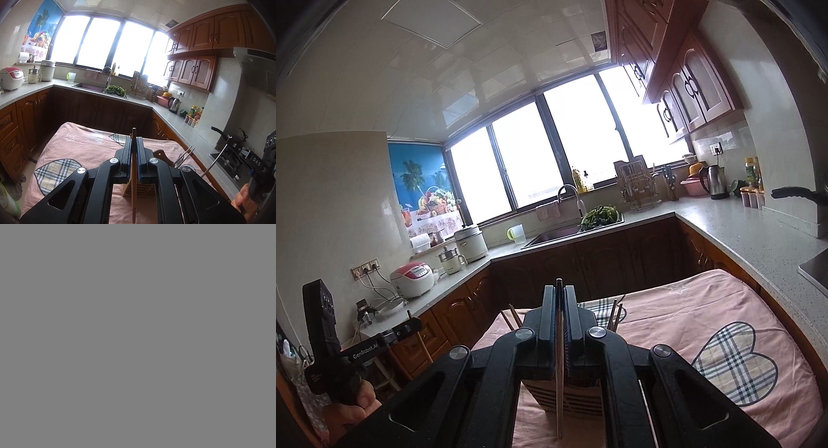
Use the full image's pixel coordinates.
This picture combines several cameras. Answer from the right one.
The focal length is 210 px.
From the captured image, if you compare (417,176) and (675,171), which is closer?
(675,171)

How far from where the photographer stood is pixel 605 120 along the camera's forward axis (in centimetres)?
184.7

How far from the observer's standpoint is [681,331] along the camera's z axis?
37.8 cm

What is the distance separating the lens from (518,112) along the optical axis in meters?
2.048

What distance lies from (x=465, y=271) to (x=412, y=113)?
151.0 centimetres

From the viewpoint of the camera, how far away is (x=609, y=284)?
1461 millimetres

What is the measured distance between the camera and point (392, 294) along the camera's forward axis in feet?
3.893

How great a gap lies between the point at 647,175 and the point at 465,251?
5.365 feet

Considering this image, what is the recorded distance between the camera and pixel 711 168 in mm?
1072

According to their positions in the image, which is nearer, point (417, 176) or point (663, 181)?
point (663, 181)

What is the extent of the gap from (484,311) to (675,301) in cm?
133.9

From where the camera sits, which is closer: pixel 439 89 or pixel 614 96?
pixel 439 89

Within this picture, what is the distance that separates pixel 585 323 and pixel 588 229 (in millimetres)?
1492

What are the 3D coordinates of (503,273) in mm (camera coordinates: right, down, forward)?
(-425, 301, 1665)

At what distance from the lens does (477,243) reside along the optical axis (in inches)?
70.60

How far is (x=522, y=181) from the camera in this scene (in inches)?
88.27

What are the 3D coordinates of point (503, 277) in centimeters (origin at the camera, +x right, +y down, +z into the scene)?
(-42.9, 33.5, 167.6)
